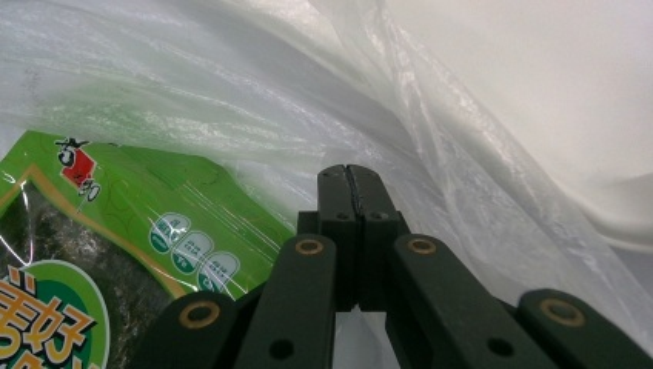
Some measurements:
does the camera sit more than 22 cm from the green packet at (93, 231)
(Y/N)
N
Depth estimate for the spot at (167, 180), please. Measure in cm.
Looks like 11 cm.
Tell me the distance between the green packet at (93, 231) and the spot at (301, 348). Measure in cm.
I get 9 cm.
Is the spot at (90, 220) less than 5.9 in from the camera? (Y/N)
Y
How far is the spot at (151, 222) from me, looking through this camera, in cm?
10 cm from the camera.
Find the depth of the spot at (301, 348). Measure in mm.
Roughly 48 mm.
